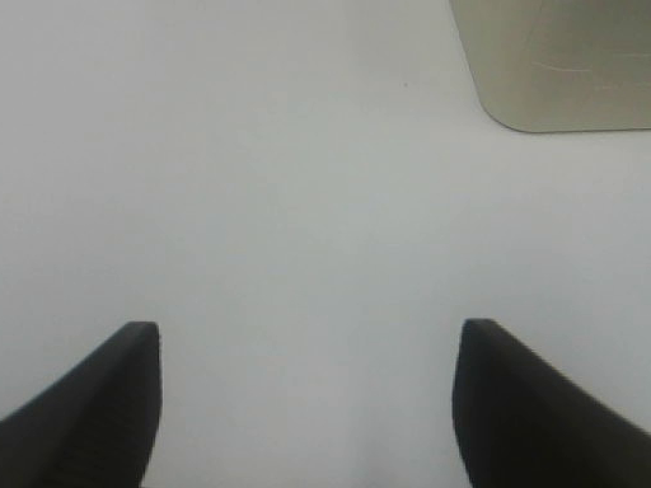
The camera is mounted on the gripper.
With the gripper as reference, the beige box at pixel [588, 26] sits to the right.
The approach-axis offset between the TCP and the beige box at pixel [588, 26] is 0.253 metres.
